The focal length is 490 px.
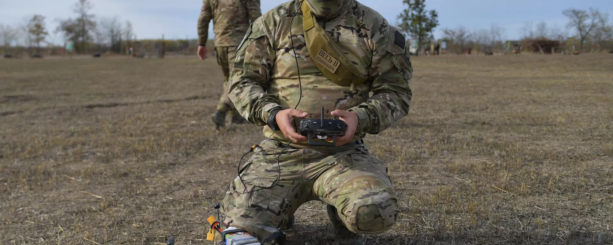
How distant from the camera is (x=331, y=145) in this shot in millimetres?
2689

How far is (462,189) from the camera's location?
4137mm

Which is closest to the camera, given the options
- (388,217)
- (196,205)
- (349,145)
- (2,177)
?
(388,217)

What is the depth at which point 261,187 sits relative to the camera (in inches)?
115

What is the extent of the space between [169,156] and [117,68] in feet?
85.1

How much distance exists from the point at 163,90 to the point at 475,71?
11.8m

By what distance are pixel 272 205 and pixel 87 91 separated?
1443 centimetres

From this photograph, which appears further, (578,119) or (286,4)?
(578,119)

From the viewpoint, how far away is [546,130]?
6129 millimetres

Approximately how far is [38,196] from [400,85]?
4009 mm

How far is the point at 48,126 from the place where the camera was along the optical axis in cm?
906

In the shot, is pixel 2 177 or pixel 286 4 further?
pixel 2 177

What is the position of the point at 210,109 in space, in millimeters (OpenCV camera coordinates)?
(-2013, -277, 10156)

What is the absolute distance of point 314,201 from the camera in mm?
4141

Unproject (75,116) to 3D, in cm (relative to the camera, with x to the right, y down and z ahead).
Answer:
(-490, -13, 1029)

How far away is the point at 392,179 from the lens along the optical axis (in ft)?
14.9

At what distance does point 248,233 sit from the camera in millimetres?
2736

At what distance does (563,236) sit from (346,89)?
1.64 m

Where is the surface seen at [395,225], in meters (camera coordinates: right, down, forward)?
(0.63, 0.73, 3.43)

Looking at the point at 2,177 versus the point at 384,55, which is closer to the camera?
the point at 384,55

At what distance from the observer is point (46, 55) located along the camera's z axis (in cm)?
6406

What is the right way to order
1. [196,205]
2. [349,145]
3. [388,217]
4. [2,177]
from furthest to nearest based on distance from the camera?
[2,177], [196,205], [349,145], [388,217]

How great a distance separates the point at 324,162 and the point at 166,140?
4.61 metres
